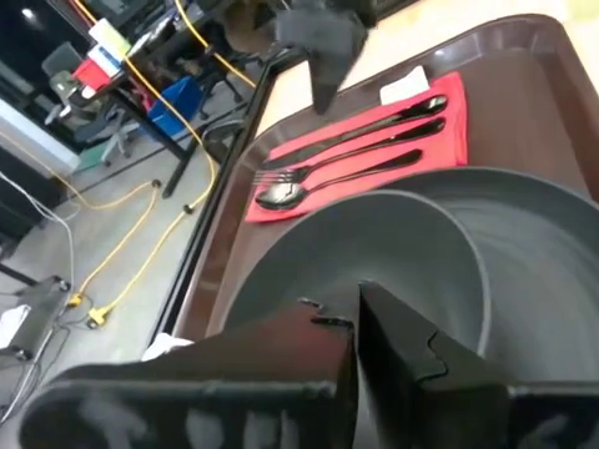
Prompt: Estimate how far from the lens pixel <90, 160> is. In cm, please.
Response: 437.8

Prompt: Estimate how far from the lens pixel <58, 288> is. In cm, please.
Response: 292.4

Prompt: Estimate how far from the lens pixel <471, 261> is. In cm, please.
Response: 16.8

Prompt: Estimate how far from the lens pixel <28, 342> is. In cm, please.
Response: 262.4

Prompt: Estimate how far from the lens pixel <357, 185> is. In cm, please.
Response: 35.9

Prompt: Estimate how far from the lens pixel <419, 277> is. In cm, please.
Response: 21.5

